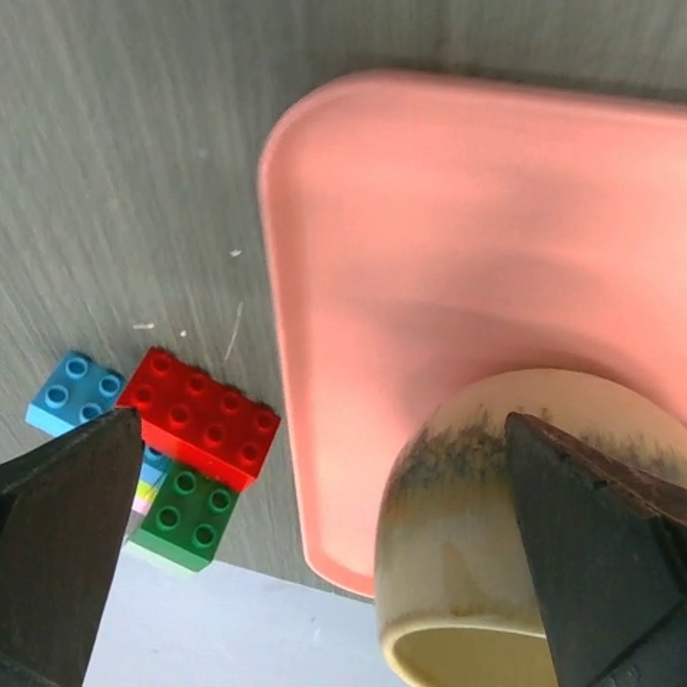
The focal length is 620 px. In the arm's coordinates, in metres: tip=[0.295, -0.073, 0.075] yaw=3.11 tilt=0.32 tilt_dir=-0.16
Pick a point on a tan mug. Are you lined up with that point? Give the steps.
Tan mug: pixel (500, 544)
Going straight down, the gripper lands at: (384, 268)
Offset right in the image ~ 0.048 m
Offset up in the image ~ -0.020 m
Image right, in the arm's axes = (cos(yaw), sin(yaw)) = (cos(3.11), sin(3.11)) = (-1.000, 0.032)
Image up, in the arm's axes = (-sin(yaw), cos(yaw)) = (-0.032, -1.000)
Move = offset right * image right + offset up * image up = 0.048 * (-1.000, 0.032) + (-0.020) * (-0.032, -1.000) = (-0.047, 0.022) m
Target = tip + move = (0.295, -0.073) + (-0.047, 0.022) = (0.248, -0.051) m
Distance to move = sqrt((-0.047)**2 + 0.022**2) = 0.052 m
Lined up (within 0.02 m)? 0.052 >= 0.02, so no
